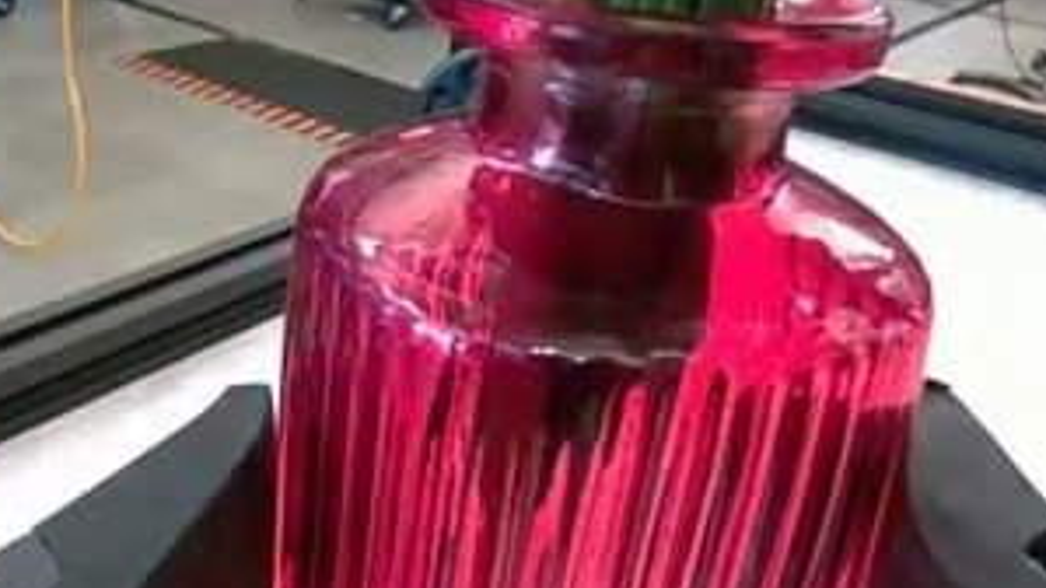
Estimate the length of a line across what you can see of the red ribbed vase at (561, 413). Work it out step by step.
Physical size ≈ 5.1 cm
Edges: (285, 392), (906, 441)
Apparent size = sqrt((906 - 285)^2 + (441 - 392)^2) = 623 px
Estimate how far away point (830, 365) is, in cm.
8.5
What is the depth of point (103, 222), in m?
2.34
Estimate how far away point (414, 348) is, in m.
0.09
